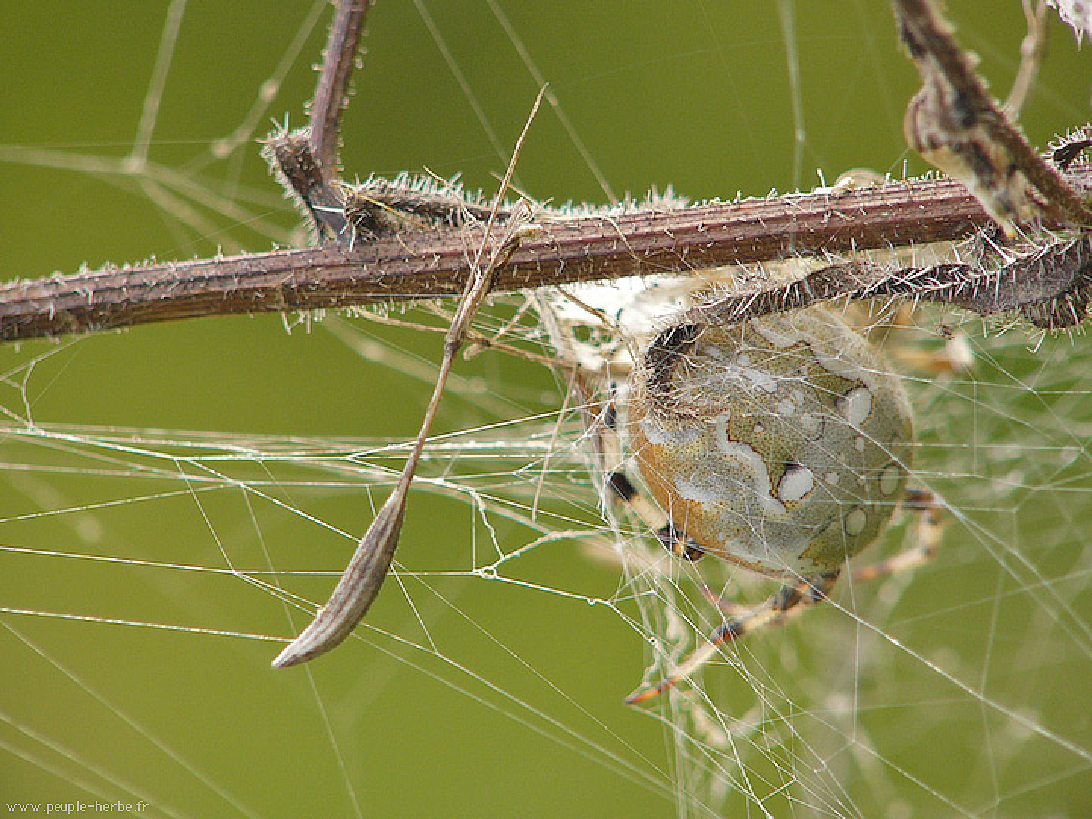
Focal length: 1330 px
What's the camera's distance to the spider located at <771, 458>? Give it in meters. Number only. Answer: 0.060
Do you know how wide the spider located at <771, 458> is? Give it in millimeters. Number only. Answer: 13
